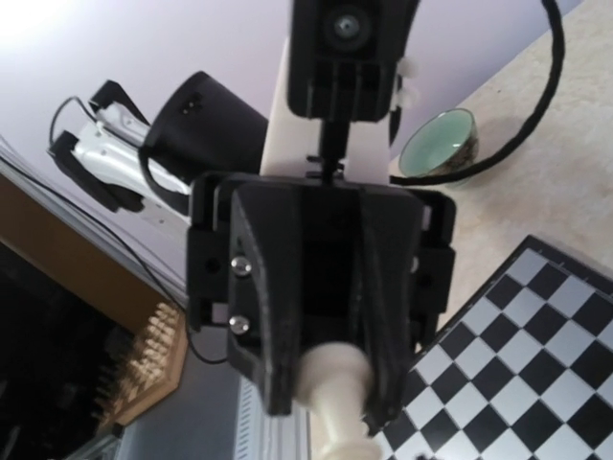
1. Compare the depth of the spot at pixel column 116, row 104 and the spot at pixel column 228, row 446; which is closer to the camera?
spot at pixel column 116, row 104
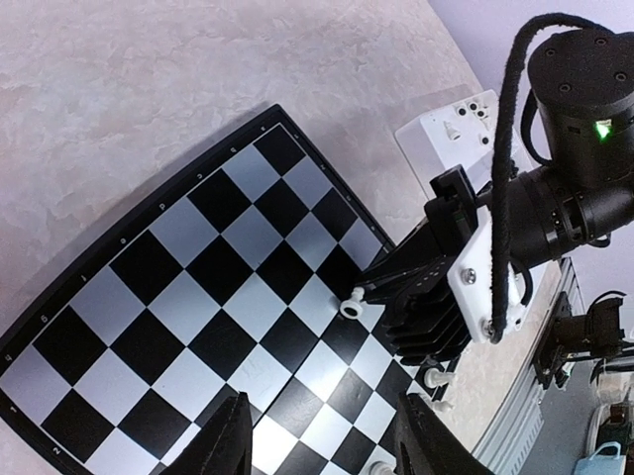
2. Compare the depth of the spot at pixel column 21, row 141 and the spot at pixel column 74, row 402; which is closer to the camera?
spot at pixel column 74, row 402
